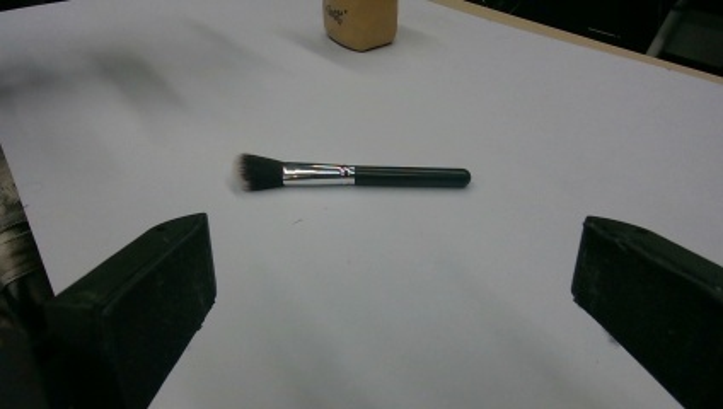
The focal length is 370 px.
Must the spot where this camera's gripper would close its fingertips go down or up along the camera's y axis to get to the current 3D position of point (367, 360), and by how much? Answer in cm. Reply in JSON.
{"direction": "down", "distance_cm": 6.1}

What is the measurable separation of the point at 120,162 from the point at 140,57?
181 mm

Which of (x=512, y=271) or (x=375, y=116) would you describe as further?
(x=375, y=116)

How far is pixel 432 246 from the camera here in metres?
0.206

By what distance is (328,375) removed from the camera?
15.6 cm

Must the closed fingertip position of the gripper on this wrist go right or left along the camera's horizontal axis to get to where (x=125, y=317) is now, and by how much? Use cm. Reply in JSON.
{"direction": "left", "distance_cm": 4.6}

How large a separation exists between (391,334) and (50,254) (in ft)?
0.614

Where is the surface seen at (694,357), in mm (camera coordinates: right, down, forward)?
(57, 26, 63)

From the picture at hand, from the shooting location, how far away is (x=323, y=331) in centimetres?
17.0

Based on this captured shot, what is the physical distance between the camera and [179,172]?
0.813 feet

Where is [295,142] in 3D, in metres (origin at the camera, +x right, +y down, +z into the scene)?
(-0.048, -0.046, 0.274)

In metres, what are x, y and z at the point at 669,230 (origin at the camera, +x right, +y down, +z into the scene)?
(0.181, 0.016, 0.215)

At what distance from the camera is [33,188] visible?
23.7 centimetres

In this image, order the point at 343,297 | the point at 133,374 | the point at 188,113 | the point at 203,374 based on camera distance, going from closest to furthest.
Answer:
the point at 133,374 → the point at 203,374 → the point at 343,297 → the point at 188,113

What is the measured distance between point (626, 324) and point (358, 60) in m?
0.347

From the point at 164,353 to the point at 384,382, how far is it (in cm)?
10.7

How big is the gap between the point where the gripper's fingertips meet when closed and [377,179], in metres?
0.126

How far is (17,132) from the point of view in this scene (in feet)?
0.918

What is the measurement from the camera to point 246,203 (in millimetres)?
228

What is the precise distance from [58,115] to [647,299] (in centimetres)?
38.7

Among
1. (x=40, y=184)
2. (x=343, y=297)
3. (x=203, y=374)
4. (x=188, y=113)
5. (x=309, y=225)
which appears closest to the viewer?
(x=203, y=374)

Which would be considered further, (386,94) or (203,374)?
(386,94)

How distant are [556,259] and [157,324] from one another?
0.640 ft

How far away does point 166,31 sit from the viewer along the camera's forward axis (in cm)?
42.6

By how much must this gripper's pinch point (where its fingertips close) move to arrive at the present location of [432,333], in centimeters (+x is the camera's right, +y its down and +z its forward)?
(2.4, 5.3, 5.8)

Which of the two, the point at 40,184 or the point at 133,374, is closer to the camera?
the point at 133,374

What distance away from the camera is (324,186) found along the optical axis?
0.789 feet
